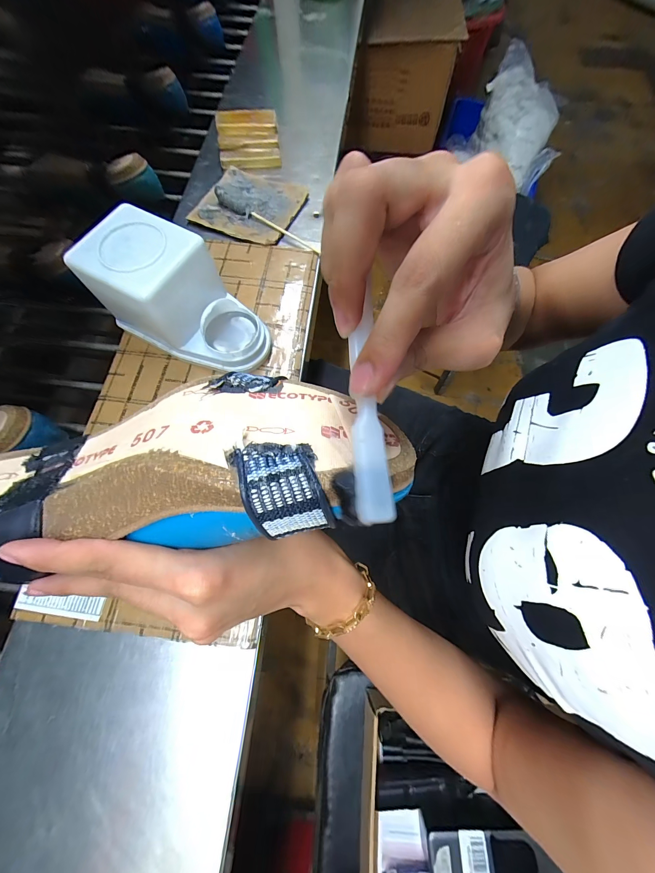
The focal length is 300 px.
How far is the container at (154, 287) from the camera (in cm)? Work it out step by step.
Endpoints: (110, 212), (248, 371)
Physical span ≈ 23.6 cm
Span in pixels = √((248 - 110)² + (371 - 212)²) = 211 px
Depth = focal length × physical span / span in pixels = 300 × 23.6 / 211 = 33.6 cm
